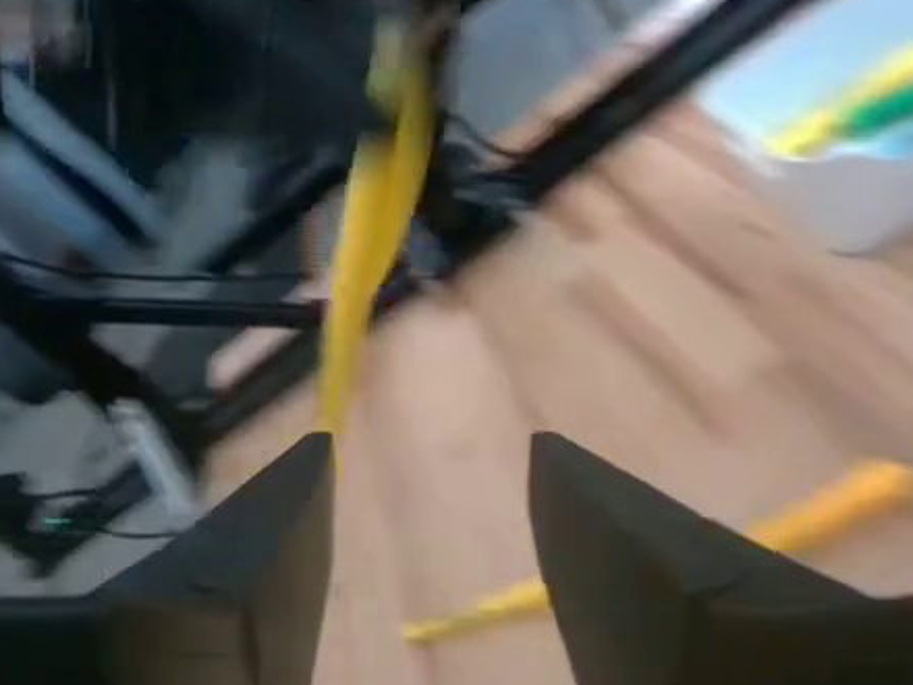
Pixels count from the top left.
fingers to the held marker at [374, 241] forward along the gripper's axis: 6 cm
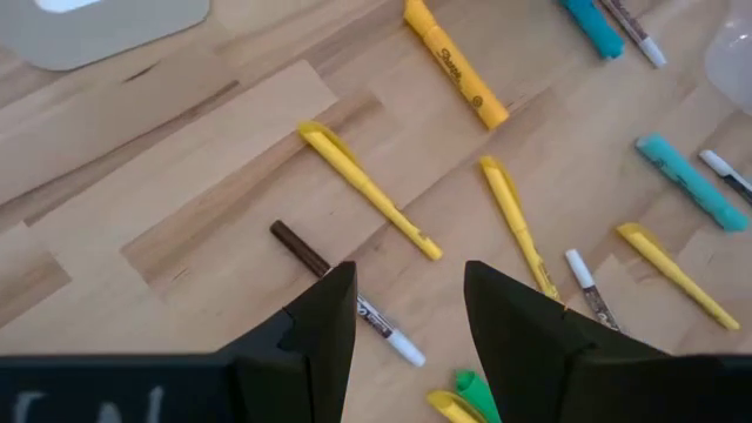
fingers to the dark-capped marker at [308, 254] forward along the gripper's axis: 13 cm
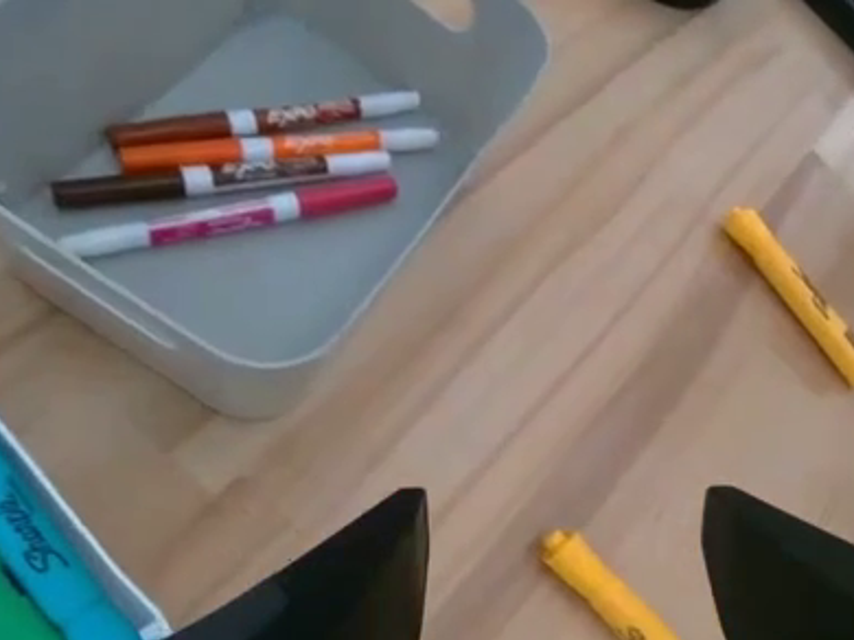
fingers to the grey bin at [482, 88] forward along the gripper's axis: 25 cm
